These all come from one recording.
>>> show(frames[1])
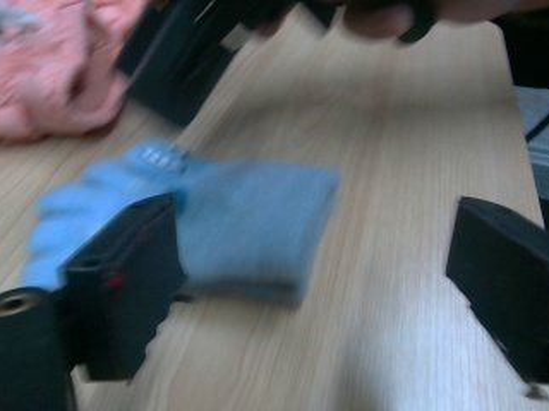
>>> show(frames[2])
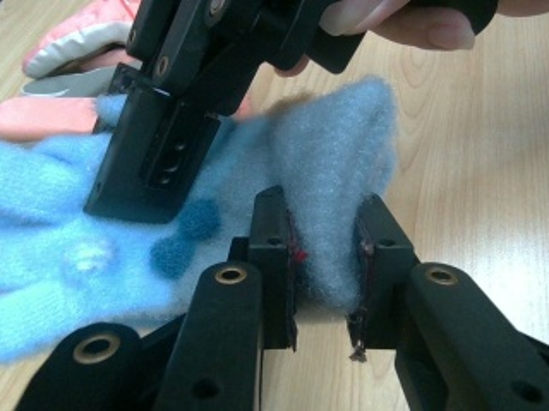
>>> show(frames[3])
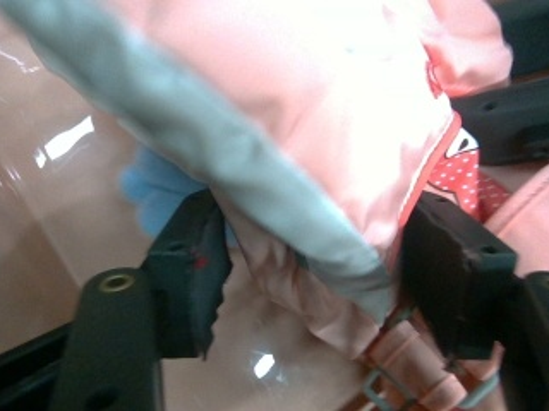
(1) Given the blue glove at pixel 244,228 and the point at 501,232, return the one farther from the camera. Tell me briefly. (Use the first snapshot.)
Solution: Probably the blue glove at pixel 244,228.
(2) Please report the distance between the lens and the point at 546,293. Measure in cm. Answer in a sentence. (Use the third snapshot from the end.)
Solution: It's about 6.7 cm away.
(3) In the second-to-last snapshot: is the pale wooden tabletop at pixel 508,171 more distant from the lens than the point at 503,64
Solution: no
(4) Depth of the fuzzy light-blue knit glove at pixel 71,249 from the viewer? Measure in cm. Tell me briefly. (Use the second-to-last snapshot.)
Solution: Depth: 11.7 cm.
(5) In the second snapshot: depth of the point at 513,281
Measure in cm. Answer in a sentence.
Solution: I'd say 19.6 cm.
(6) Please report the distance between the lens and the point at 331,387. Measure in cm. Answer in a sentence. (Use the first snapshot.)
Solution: That's 12.8 cm.
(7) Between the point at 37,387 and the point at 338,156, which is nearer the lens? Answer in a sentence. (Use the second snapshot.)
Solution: The point at 37,387 is in front.
